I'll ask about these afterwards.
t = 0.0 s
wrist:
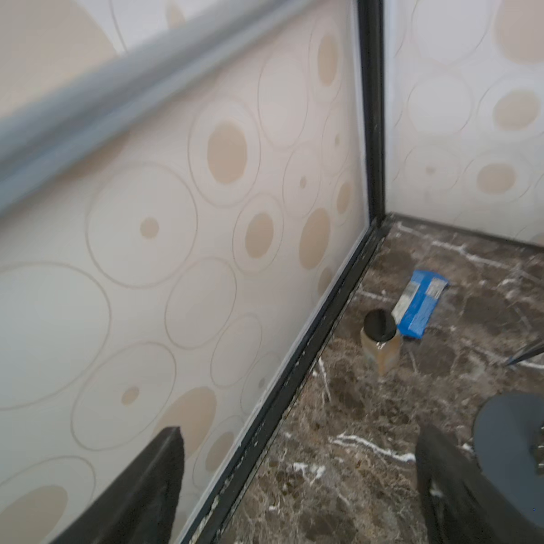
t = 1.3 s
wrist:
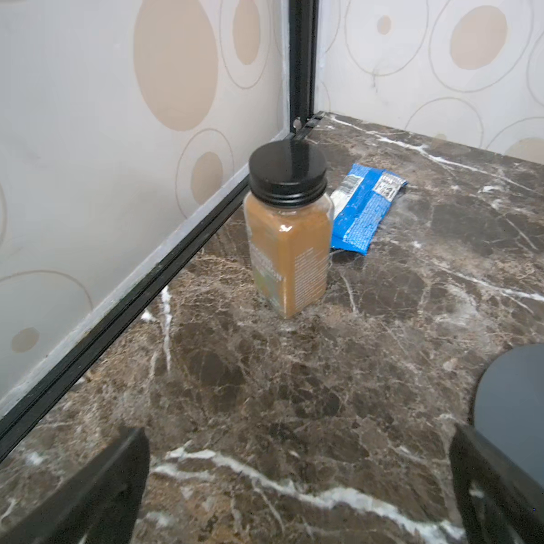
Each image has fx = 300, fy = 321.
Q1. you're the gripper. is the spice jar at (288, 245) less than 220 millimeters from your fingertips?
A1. yes

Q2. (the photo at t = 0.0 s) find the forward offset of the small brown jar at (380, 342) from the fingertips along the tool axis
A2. 255 millimeters

